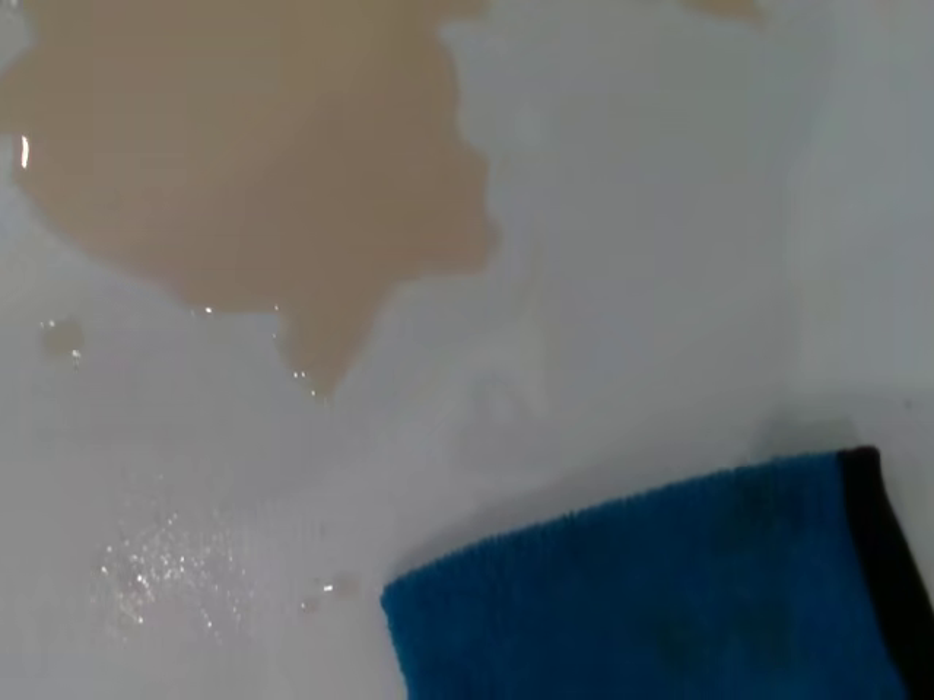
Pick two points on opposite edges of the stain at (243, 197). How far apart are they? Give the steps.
Real size ≈ 11.9 cm
Endpoints: (29, 197), (486, 197)
Size in the image = 486 - 29 = 457 px
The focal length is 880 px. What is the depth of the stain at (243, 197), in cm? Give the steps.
Depth = focal length × real size / size in the image = 880 × 11.9 / 457 = 22.9 cm
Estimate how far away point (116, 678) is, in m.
0.22
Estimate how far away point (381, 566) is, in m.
0.22
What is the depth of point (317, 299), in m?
0.23
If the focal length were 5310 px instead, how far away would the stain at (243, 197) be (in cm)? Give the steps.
Depth = focal length × real size / size in the image = 5310 × 11.9 / 457 = 138.3 cm
